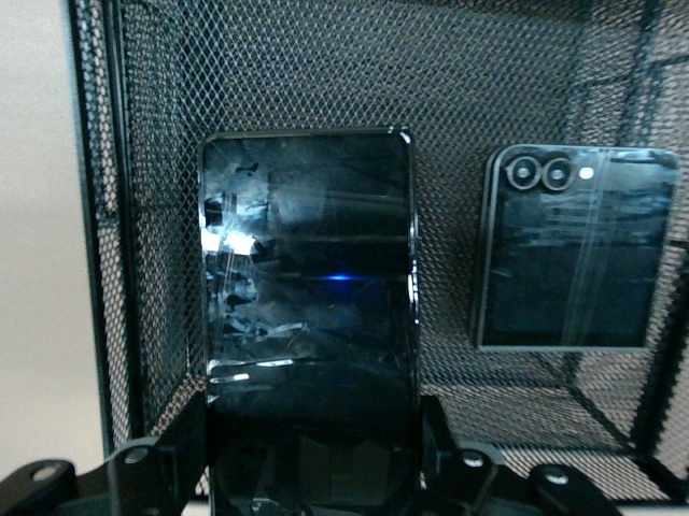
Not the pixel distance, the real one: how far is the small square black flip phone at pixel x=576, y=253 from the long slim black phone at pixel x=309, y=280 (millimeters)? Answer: Just about 105 millimeters.
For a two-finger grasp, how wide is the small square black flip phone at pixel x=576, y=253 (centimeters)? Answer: My estimate is 7.2 centimeters.
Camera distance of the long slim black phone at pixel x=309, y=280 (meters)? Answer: Looks like 0.131 meters.
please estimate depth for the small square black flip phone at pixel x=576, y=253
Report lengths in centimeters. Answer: 16.0 centimeters, roughly.
